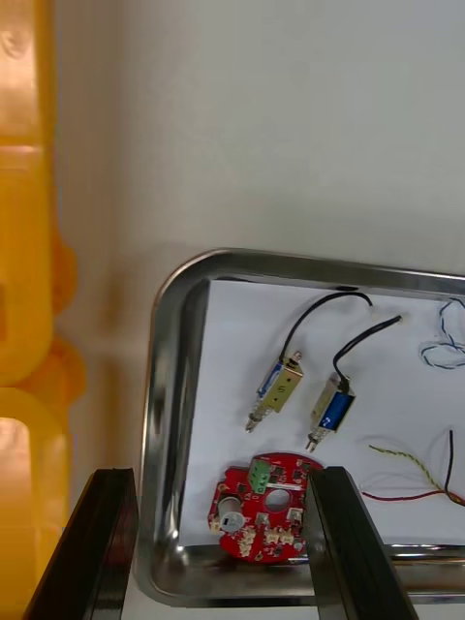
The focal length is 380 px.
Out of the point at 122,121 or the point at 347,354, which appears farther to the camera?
the point at 347,354

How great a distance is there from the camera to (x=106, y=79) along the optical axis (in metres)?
0.177

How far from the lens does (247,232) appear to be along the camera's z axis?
0.209 metres

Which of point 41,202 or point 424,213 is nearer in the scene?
point 41,202

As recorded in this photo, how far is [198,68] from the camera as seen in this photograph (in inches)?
7.07

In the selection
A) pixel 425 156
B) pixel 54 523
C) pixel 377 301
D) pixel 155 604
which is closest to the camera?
pixel 54 523

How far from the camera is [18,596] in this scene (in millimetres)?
195

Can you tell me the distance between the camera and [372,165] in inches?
8.04

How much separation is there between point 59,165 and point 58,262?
48 mm

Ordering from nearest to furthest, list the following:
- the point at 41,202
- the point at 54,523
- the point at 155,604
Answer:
the point at 41,202 < the point at 54,523 < the point at 155,604

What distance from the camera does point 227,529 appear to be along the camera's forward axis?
0.246 m

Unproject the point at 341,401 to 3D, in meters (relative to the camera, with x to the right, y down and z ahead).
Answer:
(0.073, 0.063, 0.236)

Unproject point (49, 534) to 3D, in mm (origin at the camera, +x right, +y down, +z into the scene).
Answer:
(-83, 112, 181)

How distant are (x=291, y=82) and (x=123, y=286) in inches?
5.34

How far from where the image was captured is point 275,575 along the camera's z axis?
28.1cm

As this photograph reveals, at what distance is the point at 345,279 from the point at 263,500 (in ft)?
0.562

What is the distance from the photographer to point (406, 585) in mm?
290

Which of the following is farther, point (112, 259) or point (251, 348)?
point (251, 348)

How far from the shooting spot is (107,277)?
0.686 feet

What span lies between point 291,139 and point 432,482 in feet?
0.891

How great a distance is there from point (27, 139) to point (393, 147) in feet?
0.581

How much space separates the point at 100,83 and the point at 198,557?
1.025 feet

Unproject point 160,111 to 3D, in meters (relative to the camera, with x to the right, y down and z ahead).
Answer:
(-0.031, -0.092, 0.184)
